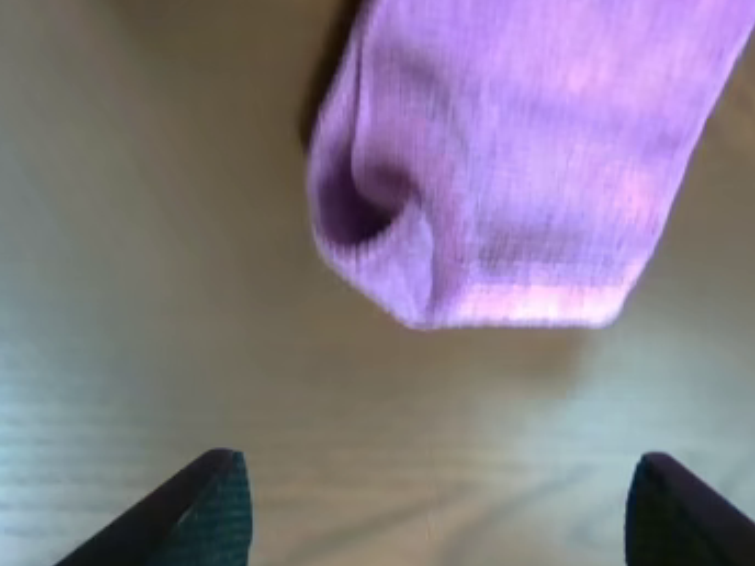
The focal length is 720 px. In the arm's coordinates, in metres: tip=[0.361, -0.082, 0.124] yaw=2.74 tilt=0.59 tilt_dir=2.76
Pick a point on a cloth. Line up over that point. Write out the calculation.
Cloth: pixel (565, 1)
Spot straight below the gripper: (154, 176)
Gap right in the picture ≈ 0.124 m
Gap up in the picture ≈ 0.042 m
Picture right, in the arm's axes = (cos(yaw), sin(yaw)) = (cos(2.74), sin(2.74)) = (-0.920, 0.391)
Picture up, in the arm's axes = (-sin(yaw), cos(yaw)) = (-0.391, -0.920)
Move = gap right · picture right + gap up · picture up = 0.124 · (-0.920, 0.391) + 0.042 · (-0.391, -0.920) = (-0.131, 0.010) m
Target = tip + move = (0.361, -0.082) + (-0.131, 0.010) = (0.230, -0.072) m
Distance to move = √((-0.131)² + 0.010²) = 0.131 m
Lined up to begin with (within 0.02 m)? 0.131 ≥ 0.02, so no
